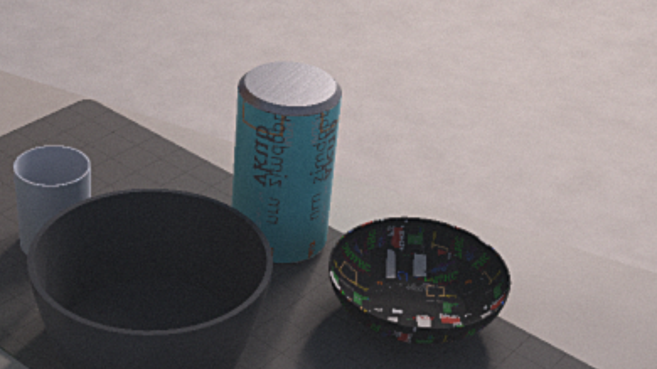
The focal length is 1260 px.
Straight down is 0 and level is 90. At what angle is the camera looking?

57°

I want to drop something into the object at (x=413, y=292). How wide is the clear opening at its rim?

0.11 metres

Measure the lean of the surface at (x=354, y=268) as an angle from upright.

47°

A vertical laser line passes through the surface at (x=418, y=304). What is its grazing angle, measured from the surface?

90°

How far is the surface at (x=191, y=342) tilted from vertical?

8°

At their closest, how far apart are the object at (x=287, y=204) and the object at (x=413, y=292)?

0.02 metres

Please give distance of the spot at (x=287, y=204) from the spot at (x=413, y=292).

0.10 metres

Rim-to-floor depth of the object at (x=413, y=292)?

0.03 metres

